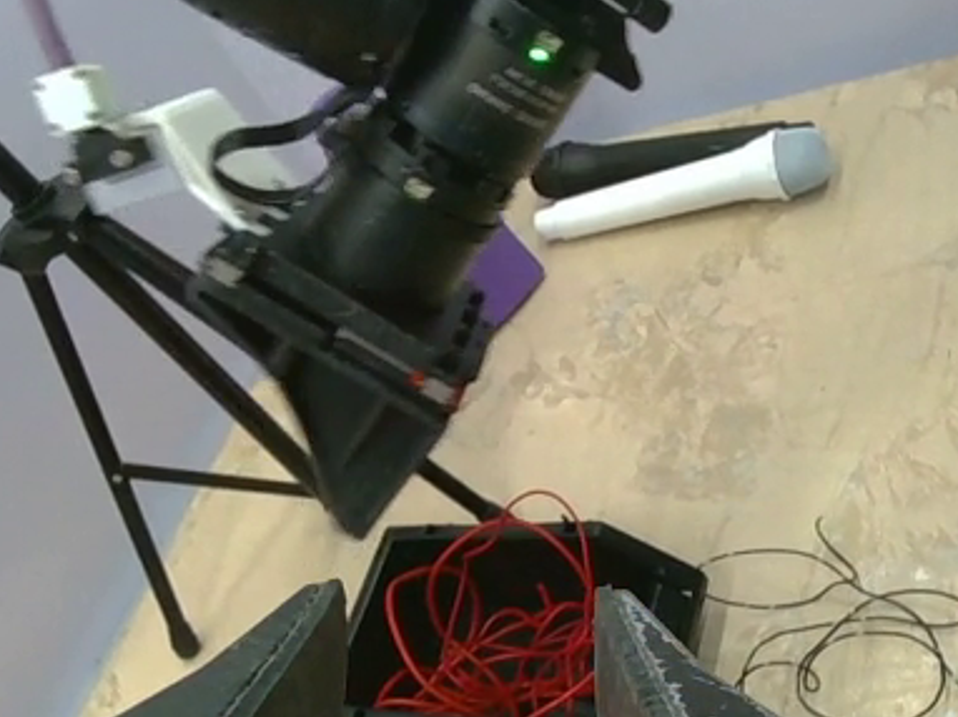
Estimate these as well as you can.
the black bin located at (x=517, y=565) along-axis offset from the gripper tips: 0.234 m
